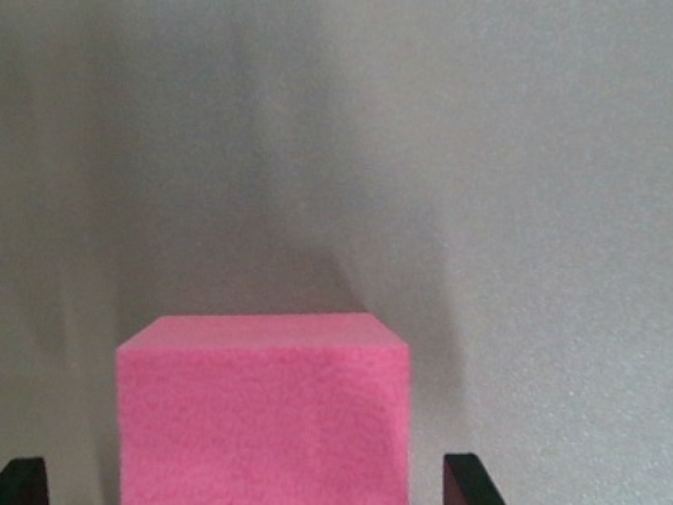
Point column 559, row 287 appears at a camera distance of 19.3cm.
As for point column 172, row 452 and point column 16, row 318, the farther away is point column 16, row 318.
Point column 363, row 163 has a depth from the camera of 19.6cm.
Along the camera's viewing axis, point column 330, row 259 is 19.7cm out.
